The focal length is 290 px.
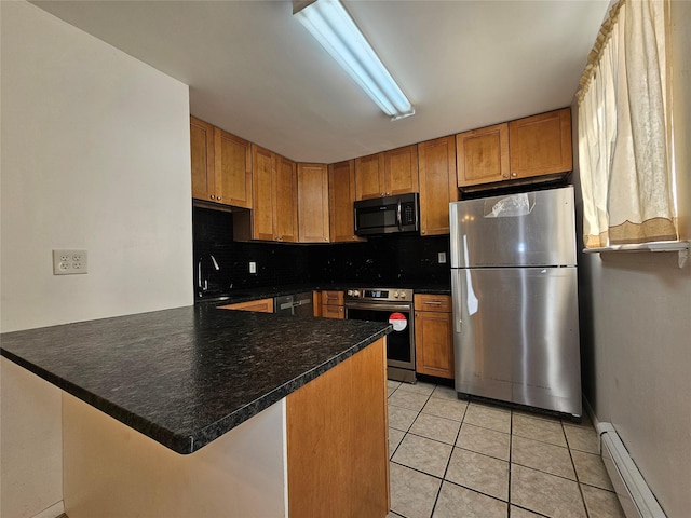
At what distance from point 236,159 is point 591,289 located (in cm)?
292

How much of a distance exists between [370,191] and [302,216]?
2.72 feet

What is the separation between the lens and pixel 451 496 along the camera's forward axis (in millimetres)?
1398

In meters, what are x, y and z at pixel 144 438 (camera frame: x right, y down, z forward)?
(-0.62, 0.56, 0.90)

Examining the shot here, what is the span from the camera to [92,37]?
1.45 m

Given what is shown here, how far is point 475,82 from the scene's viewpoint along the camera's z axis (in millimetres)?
1901

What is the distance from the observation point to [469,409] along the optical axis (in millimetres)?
2219

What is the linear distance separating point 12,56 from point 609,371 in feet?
10.6

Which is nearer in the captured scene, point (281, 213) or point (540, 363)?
point (540, 363)

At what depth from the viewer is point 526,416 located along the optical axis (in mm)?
2100

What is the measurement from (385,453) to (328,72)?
78.8 inches

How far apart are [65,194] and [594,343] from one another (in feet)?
10.2

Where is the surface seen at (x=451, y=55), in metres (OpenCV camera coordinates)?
(0.60, -1.14, 1.63)

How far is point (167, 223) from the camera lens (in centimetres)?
174

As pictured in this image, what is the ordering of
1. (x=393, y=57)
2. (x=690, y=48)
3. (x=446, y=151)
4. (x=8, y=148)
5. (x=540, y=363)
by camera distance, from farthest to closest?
(x=446, y=151), (x=540, y=363), (x=393, y=57), (x=8, y=148), (x=690, y=48)

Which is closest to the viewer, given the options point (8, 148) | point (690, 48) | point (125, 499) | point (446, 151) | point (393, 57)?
point (690, 48)

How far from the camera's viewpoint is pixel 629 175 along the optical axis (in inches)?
43.3

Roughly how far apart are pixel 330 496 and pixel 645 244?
1.28 meters

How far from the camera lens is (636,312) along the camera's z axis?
1230 millimetres

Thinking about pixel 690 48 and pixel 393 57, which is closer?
pixel 690 48

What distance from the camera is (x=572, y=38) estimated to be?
1519 millimetres

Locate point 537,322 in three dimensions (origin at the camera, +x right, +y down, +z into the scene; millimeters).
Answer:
(1368, 451, 2074)

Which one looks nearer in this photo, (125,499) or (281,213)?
(125,499)
